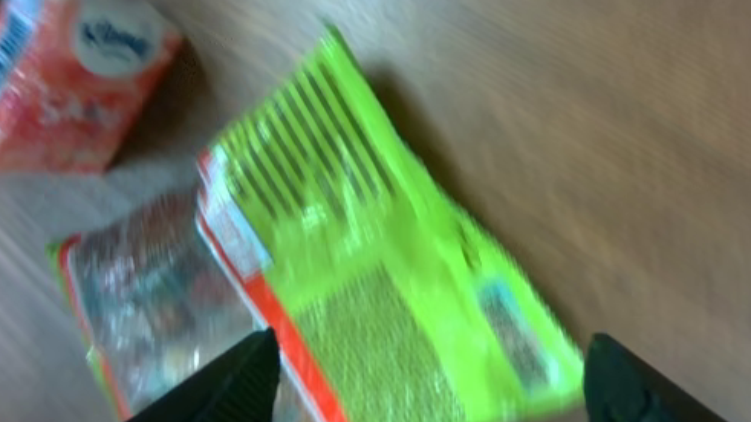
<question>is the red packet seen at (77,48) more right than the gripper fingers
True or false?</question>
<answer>False</answer>
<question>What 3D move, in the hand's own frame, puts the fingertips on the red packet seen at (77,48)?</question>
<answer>Left 4.8 inches, up 1.6 inches, forward 3.9 inches</answer>
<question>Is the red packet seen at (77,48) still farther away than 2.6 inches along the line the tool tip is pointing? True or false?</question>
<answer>True</answer>
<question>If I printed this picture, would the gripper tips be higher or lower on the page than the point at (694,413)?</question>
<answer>Higher</answer>
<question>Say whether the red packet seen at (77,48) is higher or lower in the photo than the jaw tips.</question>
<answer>Higher</answer>
